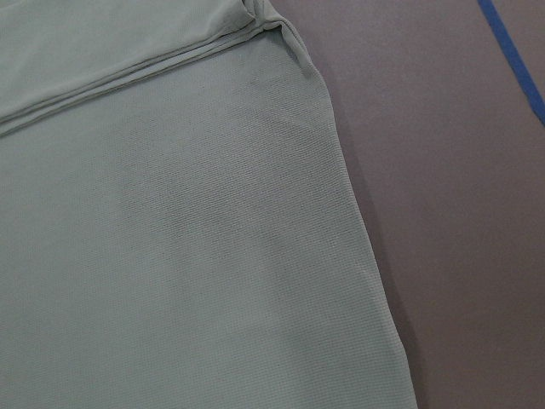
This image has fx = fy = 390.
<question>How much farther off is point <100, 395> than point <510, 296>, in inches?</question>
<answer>1.8 inches</answer>
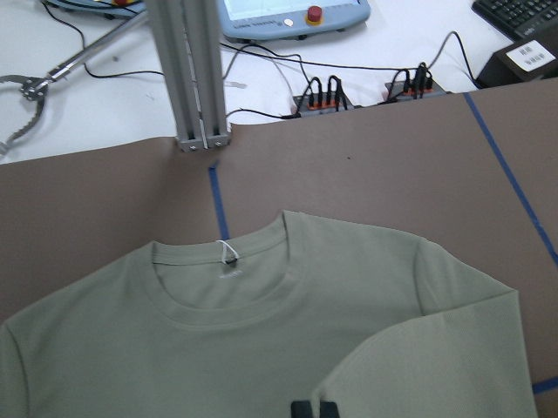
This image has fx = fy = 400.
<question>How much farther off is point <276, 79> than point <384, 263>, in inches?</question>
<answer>10.1 inches</answer>
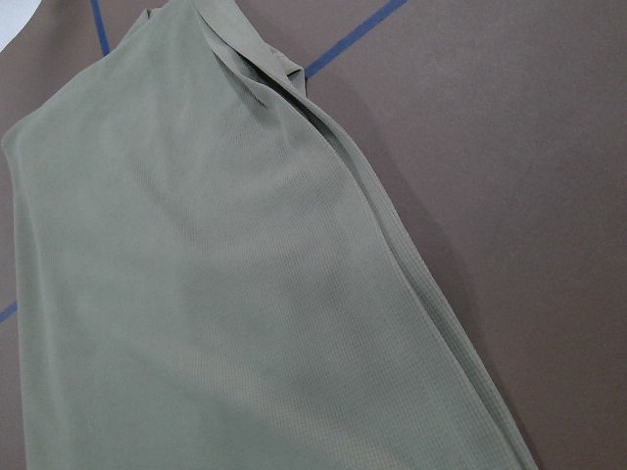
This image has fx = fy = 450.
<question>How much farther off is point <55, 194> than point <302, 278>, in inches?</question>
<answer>6.5 inches</answer>
